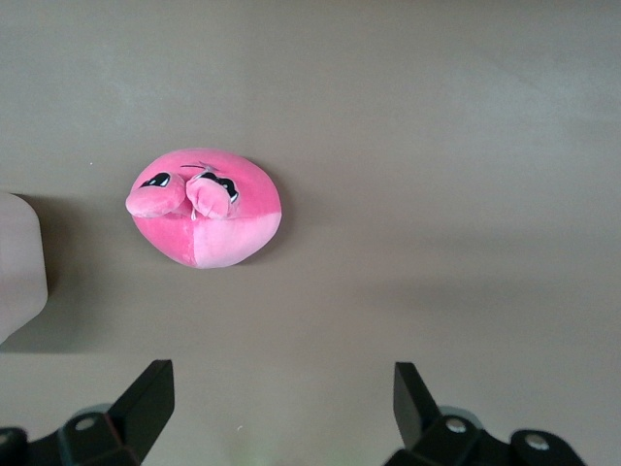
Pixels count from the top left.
(1) Now determine: the point at [123, 356] or the point at [107, 428], which is farther from the camera?
Solution: point at [123, 356]
(2) Quick one: depth of the point at [505, 19]? Measure in inches.
Solution: 19.9
(3) What depth does the camera see the point at [48, 79] at? Measure in inches.
Solution: 20.3
(4) I need to know which of the point at [365, 349] and the point at [302, 80] is farther from the camera.
Solution: point at [365, 349]
(5) Camera-to-point at [403, 255] range? Measure in inches.
Solution: 22.6
(6) How far off is the point at [365, 349] from the point at [302, 80]? Measure in inches.
Solution: 16.7
(7) Please compute the straight-line distance between the point at [403, 255] and the point at [505, 19]. Measure in inches.
Solution: 13.9
